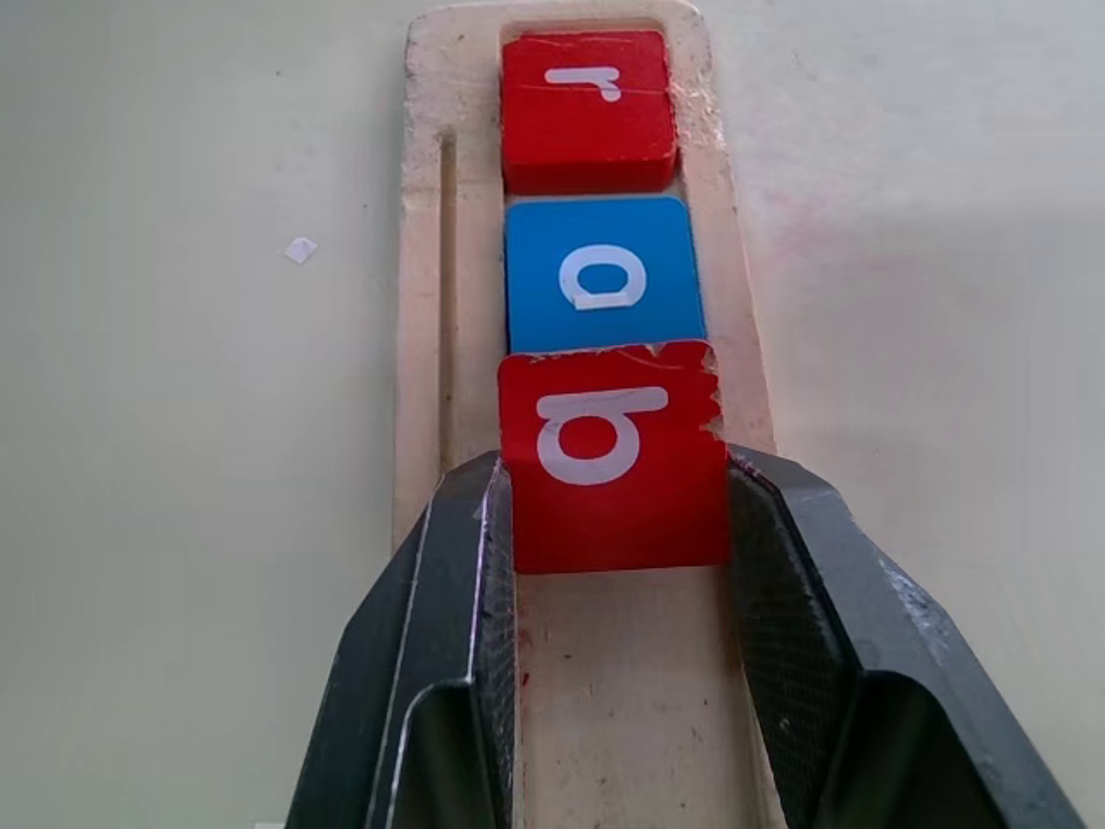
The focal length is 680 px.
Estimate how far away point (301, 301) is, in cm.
12.5
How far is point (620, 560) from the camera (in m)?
0.090
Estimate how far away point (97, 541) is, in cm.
11.2
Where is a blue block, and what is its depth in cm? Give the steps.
Location: (599, 268)
Endpoints: (508, 279), (694, 266)
Size in the image = √((694 - 508)² + (279 - 266)²) = 186 px
Real size ≈ 3.1 cm
Distance = focal length × real size / size in the image = 680 × 3.1 / 186 = 11.3 cm
